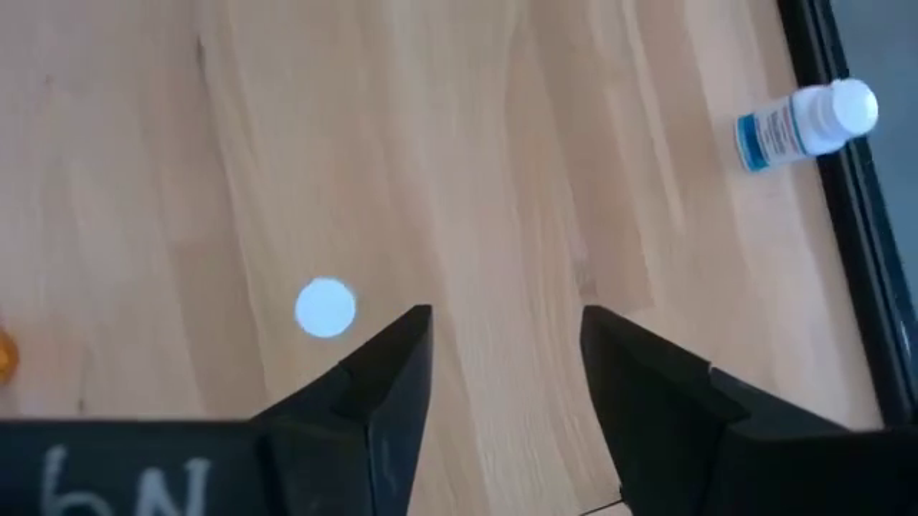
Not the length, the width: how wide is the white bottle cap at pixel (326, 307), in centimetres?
Approximately 2.7cm.
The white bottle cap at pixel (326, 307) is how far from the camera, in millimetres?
Roughly 210mm from the viewpoint.
